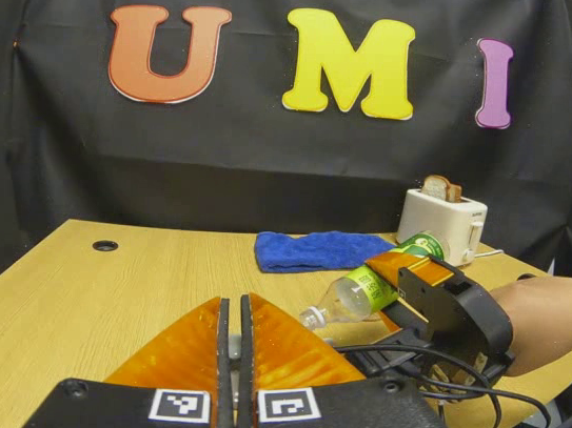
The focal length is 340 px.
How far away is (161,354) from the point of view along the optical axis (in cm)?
10.1

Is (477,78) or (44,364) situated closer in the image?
(44,364)

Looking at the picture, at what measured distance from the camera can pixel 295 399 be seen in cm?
7.7

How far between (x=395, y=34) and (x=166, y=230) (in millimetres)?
815

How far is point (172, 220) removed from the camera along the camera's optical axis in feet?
2.535

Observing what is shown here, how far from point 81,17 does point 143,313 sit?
0.815 meters

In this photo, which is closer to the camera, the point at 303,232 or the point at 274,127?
the point at 274,127

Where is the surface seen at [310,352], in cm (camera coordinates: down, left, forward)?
(5.5, -1.0, 10.7)

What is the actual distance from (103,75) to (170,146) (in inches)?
10.65

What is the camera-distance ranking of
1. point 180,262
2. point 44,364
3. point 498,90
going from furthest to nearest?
point 498,90 > point 180,262 > point 44,364

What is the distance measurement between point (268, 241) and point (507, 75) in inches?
33.87

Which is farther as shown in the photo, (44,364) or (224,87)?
(224,87)

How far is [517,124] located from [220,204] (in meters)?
0.889

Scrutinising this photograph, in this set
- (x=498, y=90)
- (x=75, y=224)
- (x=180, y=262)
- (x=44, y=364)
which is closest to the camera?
(x=44, y=364)

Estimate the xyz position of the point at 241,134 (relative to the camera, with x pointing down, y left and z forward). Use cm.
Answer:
(-20.6, 9.9, 74.1)

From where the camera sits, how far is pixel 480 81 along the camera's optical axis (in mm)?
769

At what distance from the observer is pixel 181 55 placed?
68.6cm

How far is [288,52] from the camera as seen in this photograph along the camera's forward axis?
0.720 m

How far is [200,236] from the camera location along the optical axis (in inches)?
29.79

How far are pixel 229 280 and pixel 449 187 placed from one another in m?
0.524

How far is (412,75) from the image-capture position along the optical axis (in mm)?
765

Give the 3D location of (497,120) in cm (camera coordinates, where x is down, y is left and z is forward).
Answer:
(-26.3, -61.6, 78.7)

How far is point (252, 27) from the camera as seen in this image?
699 mm
